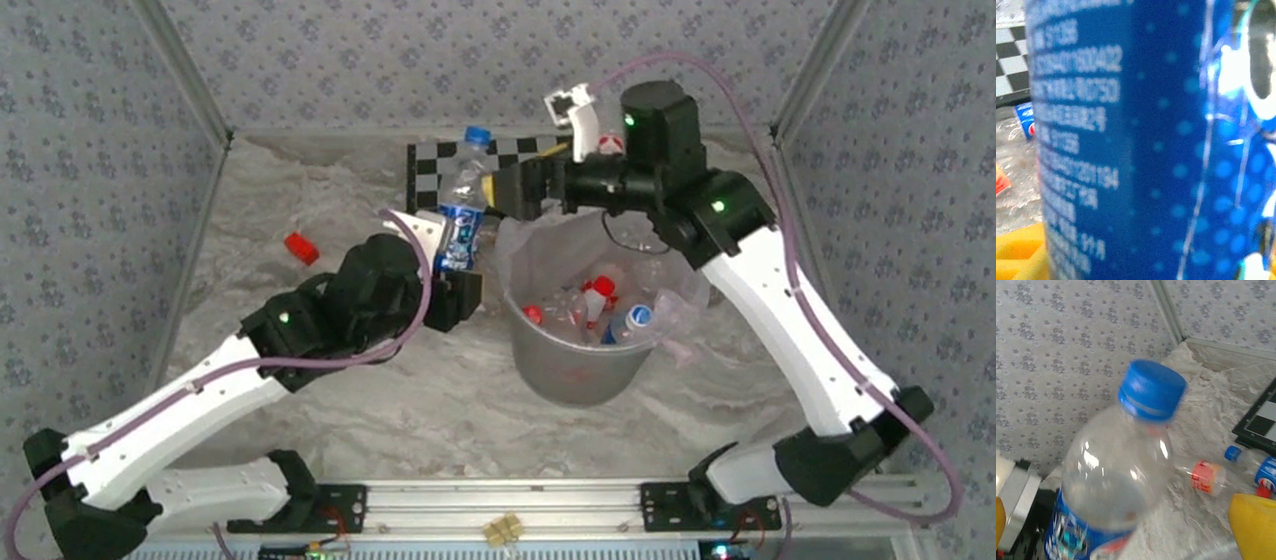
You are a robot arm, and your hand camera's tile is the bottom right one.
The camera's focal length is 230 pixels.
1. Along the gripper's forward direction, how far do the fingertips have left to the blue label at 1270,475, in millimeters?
231
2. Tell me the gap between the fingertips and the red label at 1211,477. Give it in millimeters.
380
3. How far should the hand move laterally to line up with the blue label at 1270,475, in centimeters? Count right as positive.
26.0
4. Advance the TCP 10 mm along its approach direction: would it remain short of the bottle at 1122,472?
Yes.
